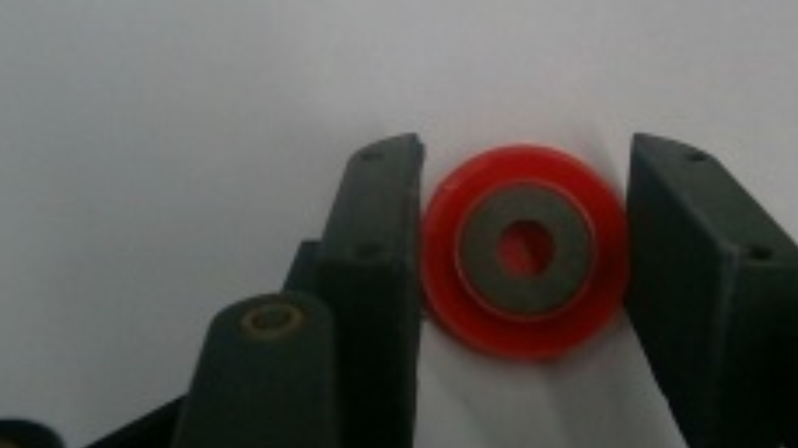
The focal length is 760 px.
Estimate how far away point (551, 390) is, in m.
0.107
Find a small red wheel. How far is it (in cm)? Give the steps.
Position in the image: (523, 218)
Edges: (526, 148), (526, 358)
Size in the image = 358 - 148 = 210 px
Physical size ≈ 2.8 cm
Distance = focal length * physical size / size in the image = 760 * 2.8 / 210 = 10.1 cm
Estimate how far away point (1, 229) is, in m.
0.114
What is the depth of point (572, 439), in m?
0.105
